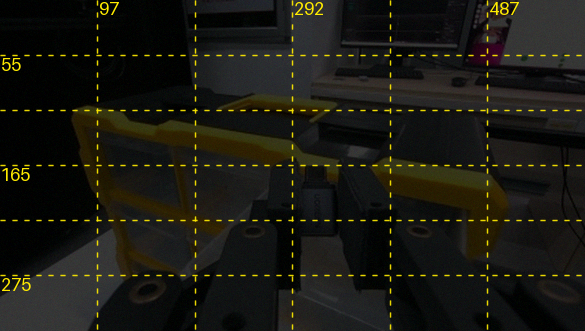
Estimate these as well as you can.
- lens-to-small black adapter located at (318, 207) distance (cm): 9
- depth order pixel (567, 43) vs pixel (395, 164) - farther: pixel (567, 43)
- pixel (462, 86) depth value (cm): 128
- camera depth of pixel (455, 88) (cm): 126
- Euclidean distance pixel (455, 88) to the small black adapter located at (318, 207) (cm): 140
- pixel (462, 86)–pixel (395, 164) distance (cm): 133
